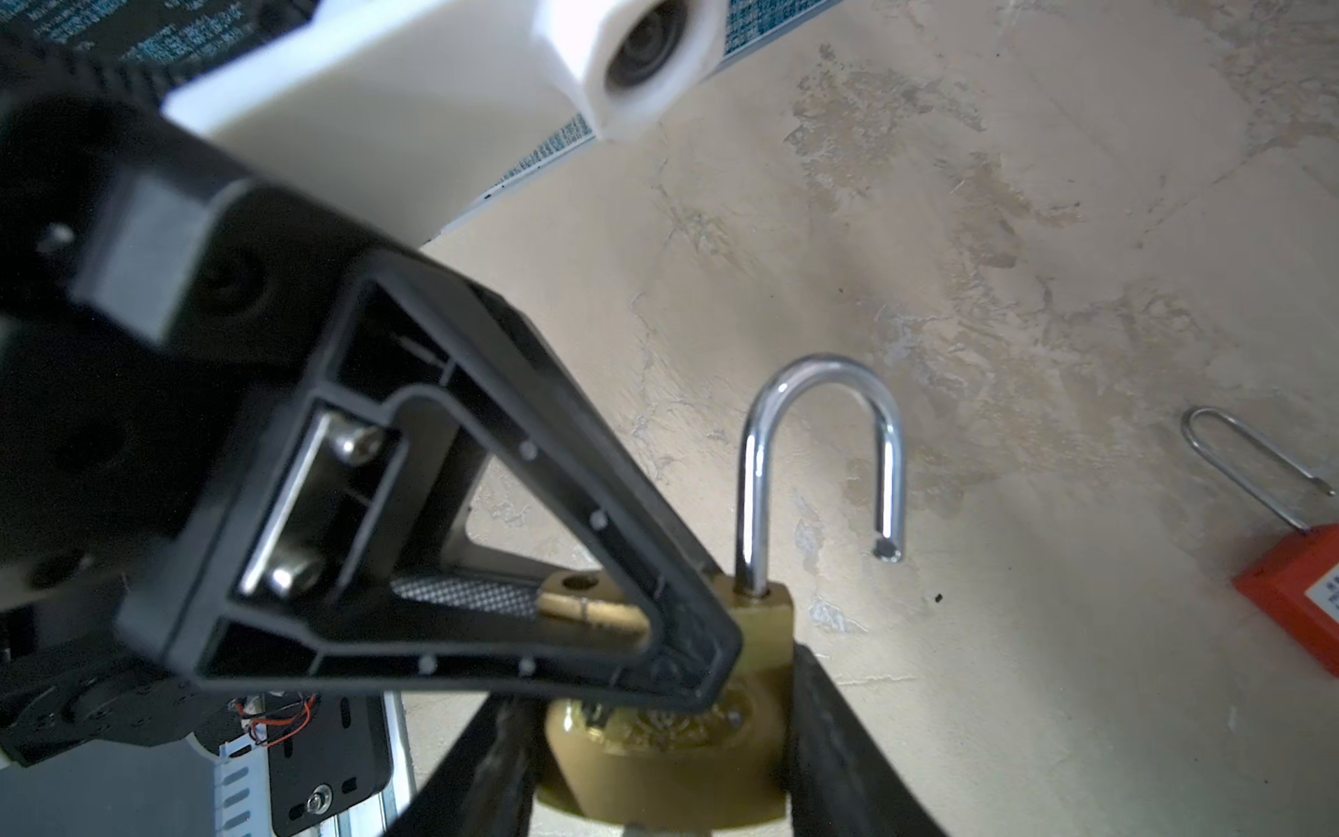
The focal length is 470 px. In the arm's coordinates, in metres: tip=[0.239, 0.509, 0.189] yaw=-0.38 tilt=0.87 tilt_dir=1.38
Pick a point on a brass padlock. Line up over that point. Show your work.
Brass padlock: pixel (674, 761)
Spot straight below the gripper: (657, 681)
Error right in the image ≈ 0.006 m
Error up in the image ≈ -0.009 m
Image right, in the arm's axes = (cos(yaw), sin(yaw)) = (cos(-0.38), sin(-0.38)) = (0.929, -0.371)
Image up, in the arm's axes = (-sin(yaw), cos(yaw)) = (0.371, 0.929)
Move = error right * image right + error up * image up = 0.006 * (0.929, -0.371) + (-0.009) * (0.371, 0.929) = (0.002, -0.011) m
Goal = tip + move = (0.239, 0.509) + (0.002, -0.011) = (0.241, 0.498) m
Length of the move = sqrt(0.002^2 + (-0.011)^2) = 0.011 m
Lined up before moving (within 0.02 m)? 0.011 < 0.02, so yes
